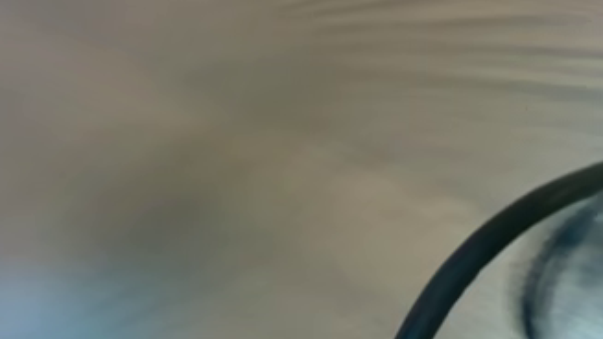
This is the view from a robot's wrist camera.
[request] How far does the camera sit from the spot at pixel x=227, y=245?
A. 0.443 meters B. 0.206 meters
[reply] A. 0.443 meters
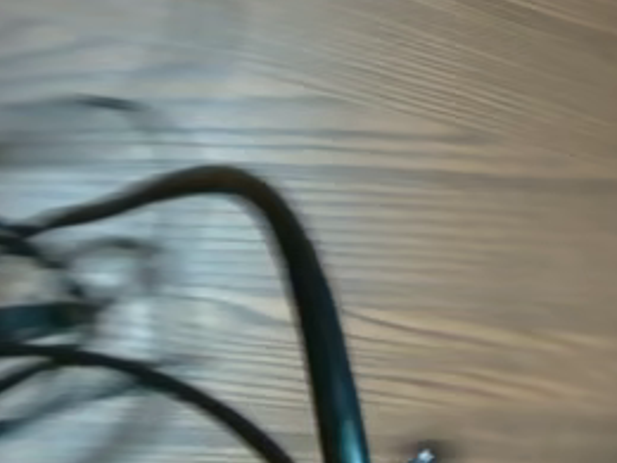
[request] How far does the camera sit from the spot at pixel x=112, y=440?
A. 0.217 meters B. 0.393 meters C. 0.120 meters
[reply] B. 0.393 meters
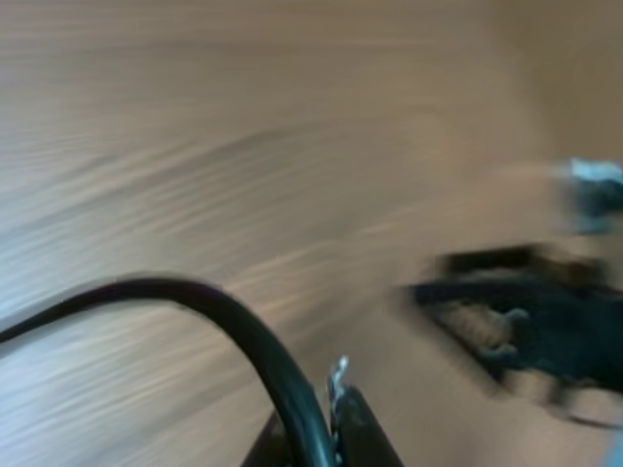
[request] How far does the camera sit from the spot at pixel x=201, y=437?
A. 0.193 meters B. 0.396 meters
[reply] B. 0.396 meters
